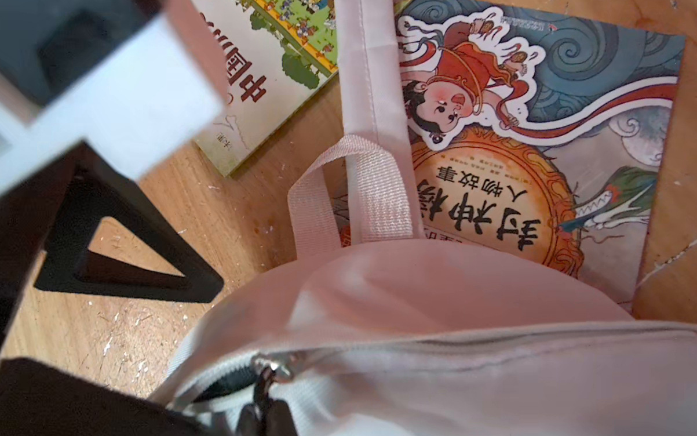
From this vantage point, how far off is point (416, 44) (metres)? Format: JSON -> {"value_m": 0.286}
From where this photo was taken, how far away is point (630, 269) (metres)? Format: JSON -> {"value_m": 0.255}
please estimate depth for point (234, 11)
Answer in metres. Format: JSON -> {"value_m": 0.292}
